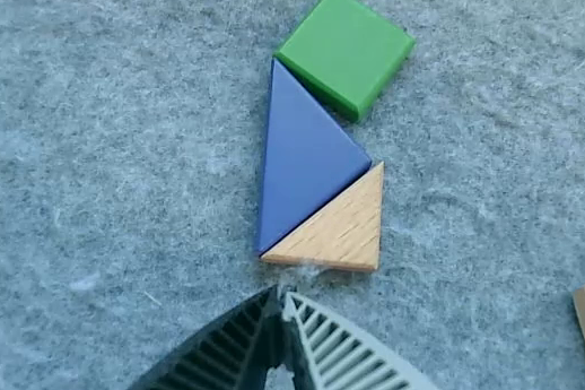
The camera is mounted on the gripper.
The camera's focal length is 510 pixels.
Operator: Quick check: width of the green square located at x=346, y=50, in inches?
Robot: Roughly 1.3 in.
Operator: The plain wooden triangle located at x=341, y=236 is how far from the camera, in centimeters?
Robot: The depth is 14.5 cm.
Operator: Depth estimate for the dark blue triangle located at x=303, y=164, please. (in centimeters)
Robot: Its depth is about 15.1 cm.
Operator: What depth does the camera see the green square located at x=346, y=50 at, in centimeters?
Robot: Roughly 16.0 cm from the viewpoint.
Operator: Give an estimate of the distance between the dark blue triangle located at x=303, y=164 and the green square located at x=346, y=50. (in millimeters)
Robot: It's about 40 mm.
